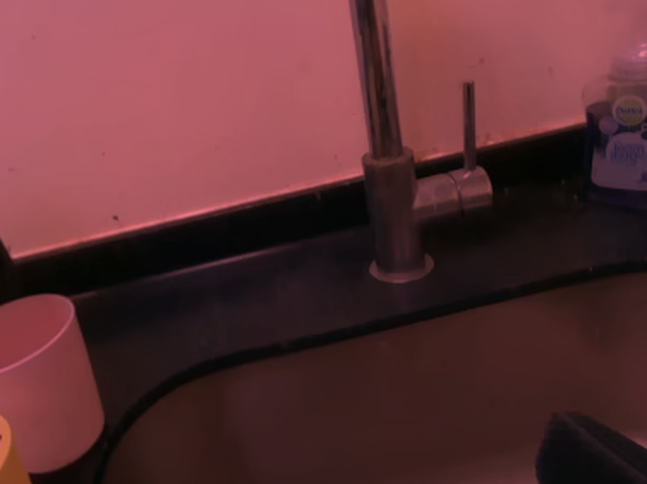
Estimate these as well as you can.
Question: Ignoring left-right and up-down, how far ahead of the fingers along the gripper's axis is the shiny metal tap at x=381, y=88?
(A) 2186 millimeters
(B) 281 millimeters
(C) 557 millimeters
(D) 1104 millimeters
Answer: B

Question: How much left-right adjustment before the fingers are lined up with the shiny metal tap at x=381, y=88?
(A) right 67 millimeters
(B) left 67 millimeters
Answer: A

